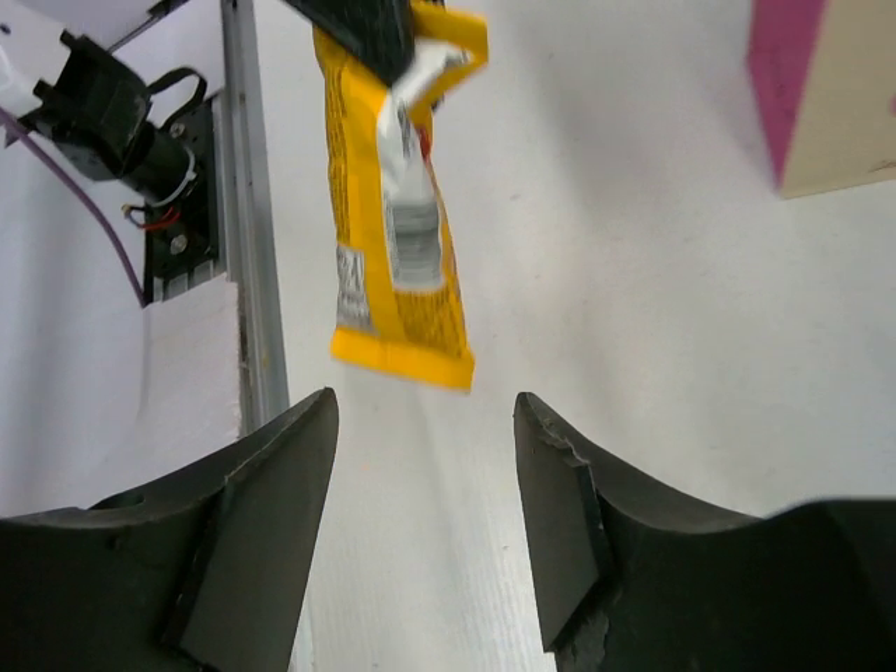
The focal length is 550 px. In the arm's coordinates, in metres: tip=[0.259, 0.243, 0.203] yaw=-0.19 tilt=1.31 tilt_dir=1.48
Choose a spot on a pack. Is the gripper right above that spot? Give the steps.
Pack: at (395, 238)
Spot straight below the gripper: (555, 496)
Gap right in the picture ≈ -0.013 m
Gap up in the picture ≈ 0.058 m
Picture right, in the arm's axes = (cos(yaw), sin(yaw)) = (cos(-0.19), sin(-0.19)) = (0.982, -0.189)
Picture up, in the arm's axes = (-sin(yaw), cos(yaw)) = (0.189, 0.982)
Move = gap right × picture right + gap up × picture up = -0.013 × (0.982, -0.189) + 0.058 × (0.189, 0.982) = (-0.002, 0.059) m
Target = tip + move = (0.259, 0.243) + (-0.002, 0.059) = (0.257, 0.302) m
Length of the move = √((-0.002)² + 0.059²) = 0.059 m
Lined up (within 0.02 m)? 0.059 ≥ 0.02, so no
